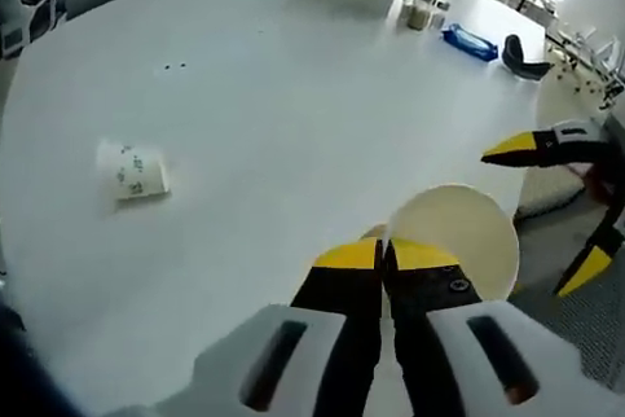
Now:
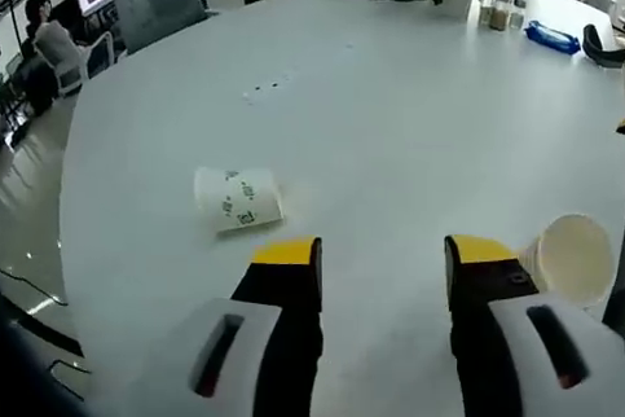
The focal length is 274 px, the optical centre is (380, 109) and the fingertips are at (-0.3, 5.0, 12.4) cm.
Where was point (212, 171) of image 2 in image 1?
[112, 144]
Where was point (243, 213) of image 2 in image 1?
[134, 183]
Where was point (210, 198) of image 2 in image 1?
[107, 169]
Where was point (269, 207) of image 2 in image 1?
[155, 180]
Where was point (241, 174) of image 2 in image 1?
[134, 148]
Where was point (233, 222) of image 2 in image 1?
[125, 191]
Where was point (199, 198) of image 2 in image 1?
[100, 169]
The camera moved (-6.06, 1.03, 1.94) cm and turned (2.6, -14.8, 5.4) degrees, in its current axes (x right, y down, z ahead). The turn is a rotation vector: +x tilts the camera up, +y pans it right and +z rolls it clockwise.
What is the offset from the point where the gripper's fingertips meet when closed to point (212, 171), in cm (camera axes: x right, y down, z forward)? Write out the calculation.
Same point in image 1: (112, 144)
Lens distortion: too large to triangulate
Depth by eye ≈ 23.0 cm
Right of the camera ≈ -16.7 cm
Down from the camera ≈ 6.1 cm
Offset = (right, down, depth) - fingertips = (-16.7, 6.1, 23.0) - (-0.3, 5.0, 12.4) = (-16.4, 1.1, 10.6) cm
Is that point where the fingertips would close? no
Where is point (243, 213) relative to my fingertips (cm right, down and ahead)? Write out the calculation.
Same point in image 1: (134, 183)
Lens distortion: too large to triangulate
Depth by eye ≈ 22.3 cm
Right of the camera ≈ -13.0 cm
Down from the camera ≈ 9.8 cm
Offset = (right, down, depth) - fingertips = (-13.0, 9.8, 22.3) - (-0.3, 5.0, 12.4) = (-12.7, 4.8, 9.9) cm
Is that point where the fingertips would close? no
